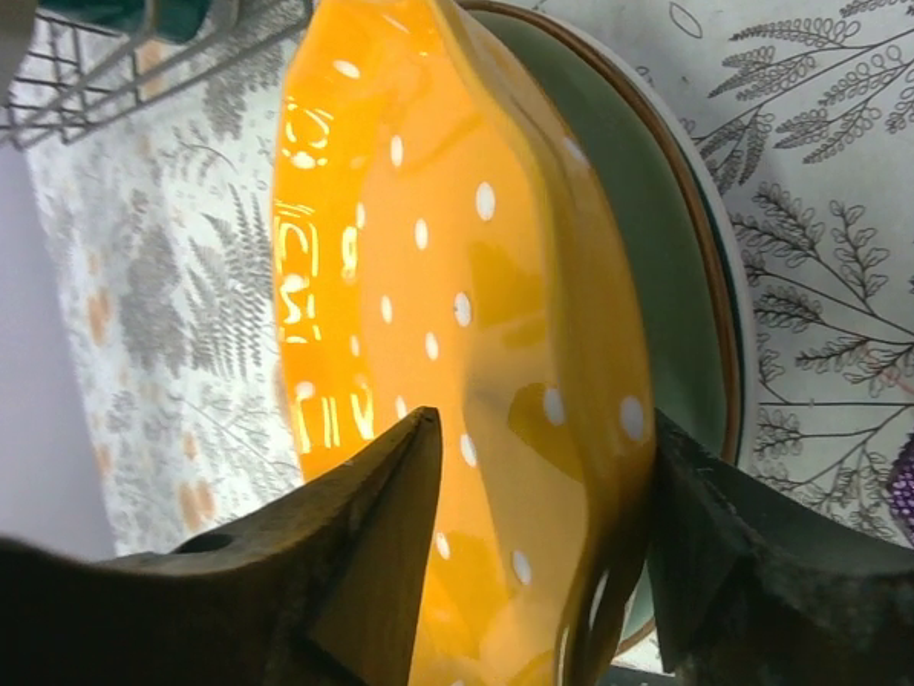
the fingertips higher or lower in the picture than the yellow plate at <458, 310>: lower
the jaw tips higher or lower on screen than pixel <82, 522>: higher
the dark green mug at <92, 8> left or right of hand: left
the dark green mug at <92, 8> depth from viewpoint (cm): 26
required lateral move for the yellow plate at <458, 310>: left
